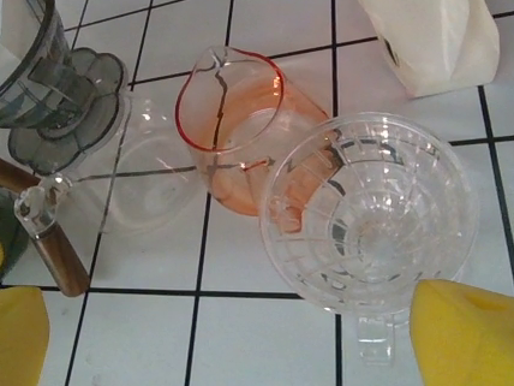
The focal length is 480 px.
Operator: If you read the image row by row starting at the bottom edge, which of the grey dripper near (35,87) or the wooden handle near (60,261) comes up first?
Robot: the wooden handle
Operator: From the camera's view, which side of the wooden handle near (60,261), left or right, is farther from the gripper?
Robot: left
